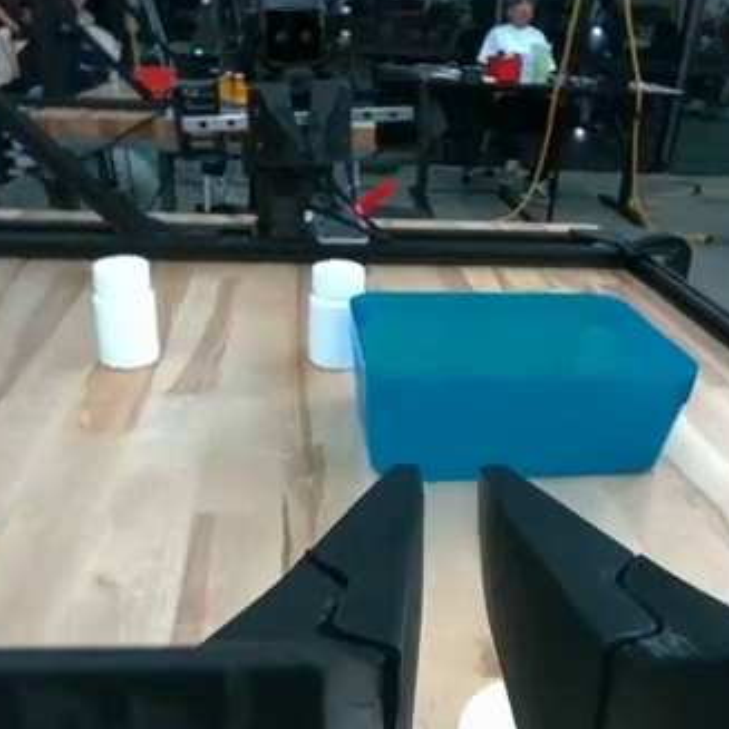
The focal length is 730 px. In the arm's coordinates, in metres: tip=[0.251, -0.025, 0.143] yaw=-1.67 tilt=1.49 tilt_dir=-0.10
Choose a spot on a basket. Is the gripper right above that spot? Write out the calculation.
Basket: pixel (525, 382)
Where the gripper would land: below the image
Gap right in the image ~ 0.060 m
Gap up in the image ~ 0.255 m
Image right, in the arm's axes = (cos(yaw), sin(yaw)) = (cos(-1.67), sin(-1.67)) = (-0.099, -0.995)
Image up, in the arm's axes = (-sin(yaw), cos(yaw)) = (0.995, -0.099)
Move = gap right * image right + gap up * image up = 0.060 * (-0.099, -0.995) + 0.255 * (0.995, -0.099) = (0.248, -0.085) m
New position = tip + move = (0.251, -0.025) + (0.248, -0.085) = (0.499, -0.110) m
Distance to move = sqrt(0.248**2 + (-0.085)**2) = 0.262 m
Lined up (within 0.02 m)? 0.262 >= 0.02, so no
